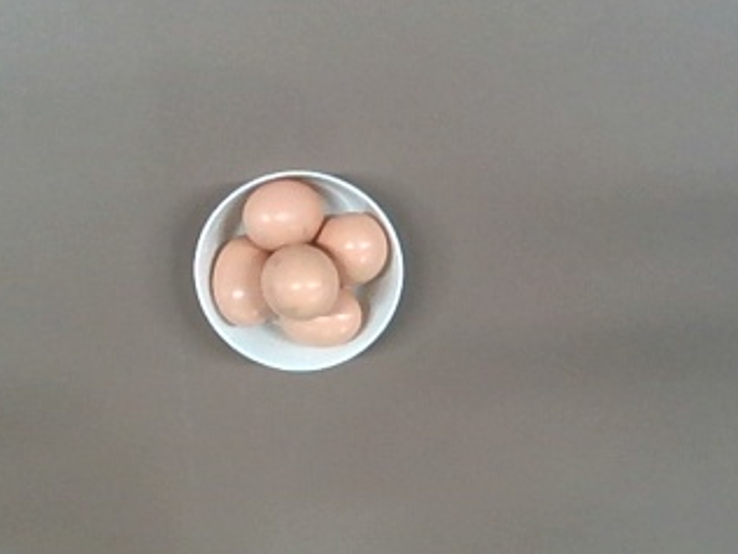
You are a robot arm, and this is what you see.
[request] Which of the two, the white bowl at [264, 345] or the top egg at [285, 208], is longer in real life?
[reply] the white bowl
[request] When the top egg is moved to the white bowl at [264, 345], is the motion up or down in the image?
[reply] down
